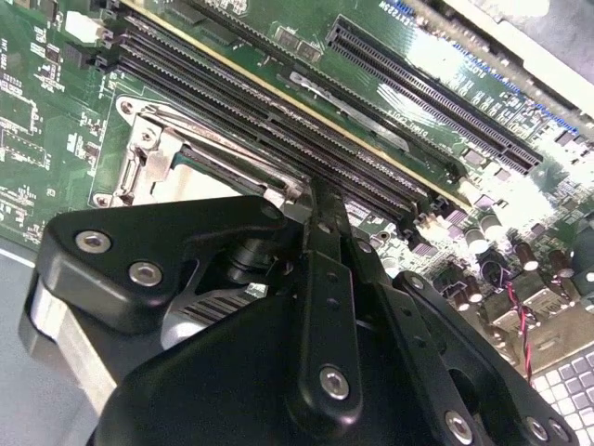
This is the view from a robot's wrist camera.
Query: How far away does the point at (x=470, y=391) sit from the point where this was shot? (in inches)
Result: 3.7 inches
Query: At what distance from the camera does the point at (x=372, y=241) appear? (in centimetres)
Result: 17.9 centimetres
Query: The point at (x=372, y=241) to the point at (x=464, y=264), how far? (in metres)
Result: 0.047 metres
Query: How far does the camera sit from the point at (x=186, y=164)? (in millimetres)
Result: 159 millimetres
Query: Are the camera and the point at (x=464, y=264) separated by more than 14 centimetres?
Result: yes
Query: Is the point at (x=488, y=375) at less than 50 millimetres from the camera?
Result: no
